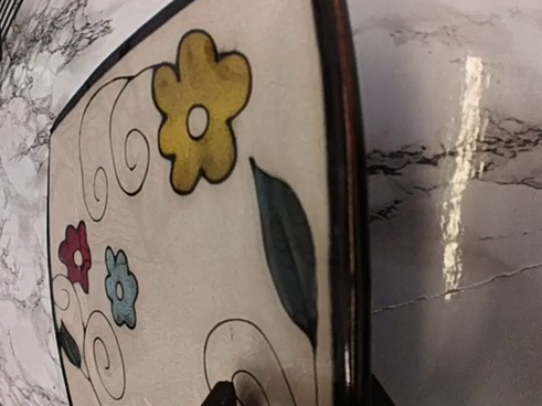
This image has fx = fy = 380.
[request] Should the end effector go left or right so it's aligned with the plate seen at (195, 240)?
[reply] left
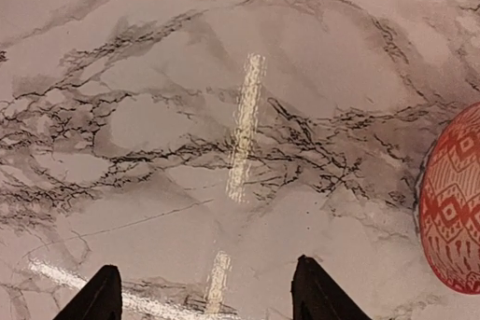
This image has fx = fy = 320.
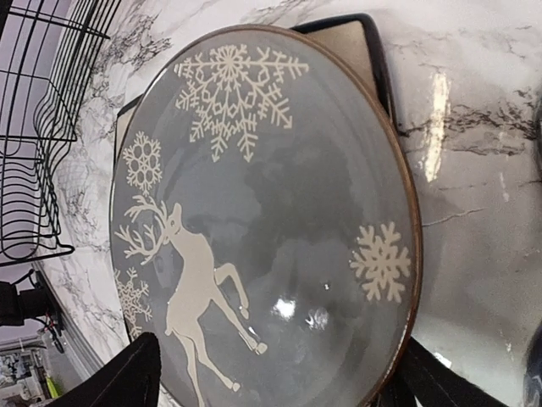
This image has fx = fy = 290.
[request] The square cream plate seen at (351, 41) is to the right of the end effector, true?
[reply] yes
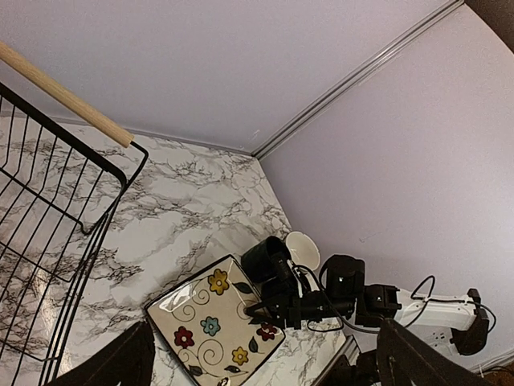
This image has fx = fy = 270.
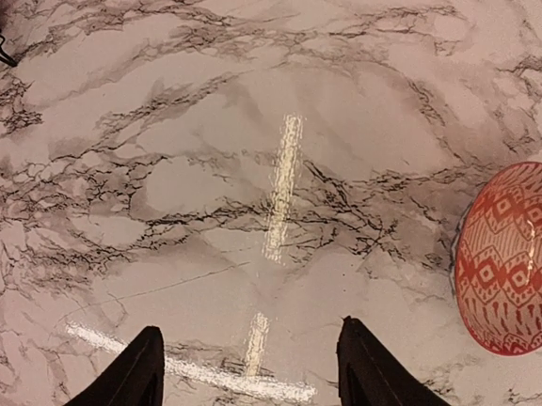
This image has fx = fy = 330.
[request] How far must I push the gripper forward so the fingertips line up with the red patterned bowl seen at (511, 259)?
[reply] 1.5 centimetres
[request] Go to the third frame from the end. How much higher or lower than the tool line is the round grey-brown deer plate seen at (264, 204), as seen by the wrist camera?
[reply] up by 2.9 centimetres
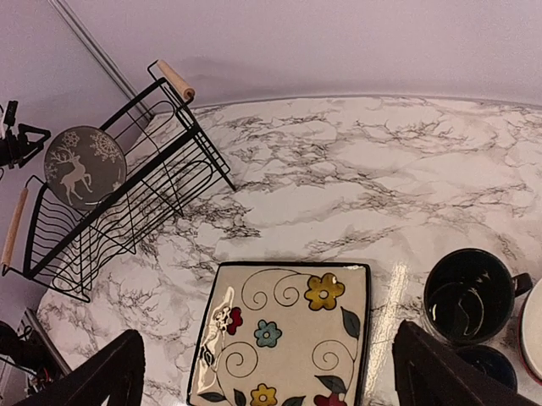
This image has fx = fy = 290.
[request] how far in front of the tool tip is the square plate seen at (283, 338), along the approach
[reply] 15.5 centimetres
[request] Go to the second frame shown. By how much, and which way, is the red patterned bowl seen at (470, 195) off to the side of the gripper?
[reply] right by 11.5 centimetres
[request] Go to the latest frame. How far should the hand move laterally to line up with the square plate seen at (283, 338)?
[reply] right by 2.4 centimetres
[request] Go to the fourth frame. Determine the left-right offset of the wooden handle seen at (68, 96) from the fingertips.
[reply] left by 22.8 centimetres
